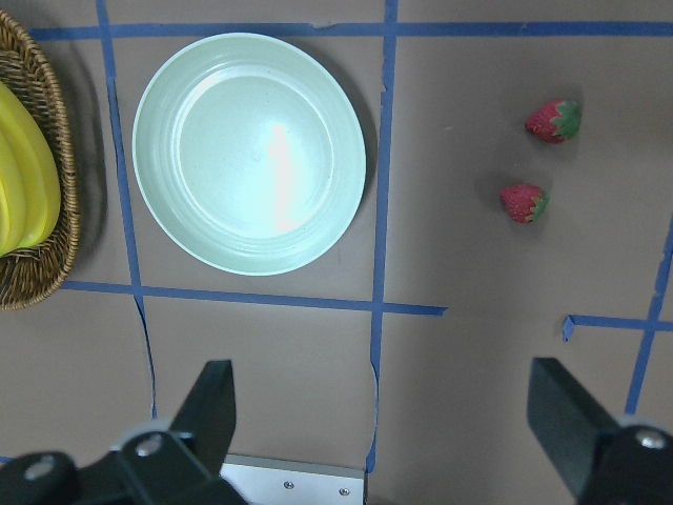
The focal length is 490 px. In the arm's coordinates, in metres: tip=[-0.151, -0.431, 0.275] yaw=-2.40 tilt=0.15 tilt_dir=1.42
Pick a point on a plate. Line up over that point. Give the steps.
Plate: at (248, 146)
Spot straight below the gripper: (403, 200)
Gap right in the image ≈ -0.130 m
Gap up in the image ≈ 0.046 m
Image right, in the arm's axes = (cos(yaw), sin(yaw)) = (cos(-2.40), sin(-2.40)) = (-0.737, -0.675)
Image up, in the arm's axes = (-sin(yaw), cos(yaw)) = (0.675, -0.737)
Move = gap right × image right + gap up × image up = -0.130 × (-0.737, -0.675) + 0.046 × (0.675, -0.737) = (0.127, 0.054) m
Goal = tip + move = (-0.151, -0.431) + (0.127, 0.054) = (-0.024, -0.377) m
Length of the move = √(0.127² + 0.054²) = 0.138 m
Lined up before moving (within 0.02 m)? 0.138 ≥ 0.02, so no
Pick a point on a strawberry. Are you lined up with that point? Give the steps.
Strawberry: at (554, 123)
Spot straight below the gripper: (403, 200)
Gap right in the image ≈ 0.108 m
Gap up in the image ≈ 0.063 m
Image right, in the arm's axes = (cos(yaw), sin(yaw)) = (cos(-2.40), sin(-2.40)) = (-0.737, -0.675)
Image up, in the arm's axes = (-sin(yaw), cos(yaw)) = (0.675, -0.737)
Move = gap right × image right + gap up × image up = 0.108 × (-0.737, -0.675) + 0.063 × (0.675, -0.737) = (-0.037, -0.119) m
Goal = tip + move = (-0.151, -0.431) + (-0.037, -0.119) = (-0.188, -0.550) m
Length of the move = √((-0.037)² + (-0.119)²) = 0.125 m
Lined up (within 0.02 m)? 0.125 ≥ 0.02, so no
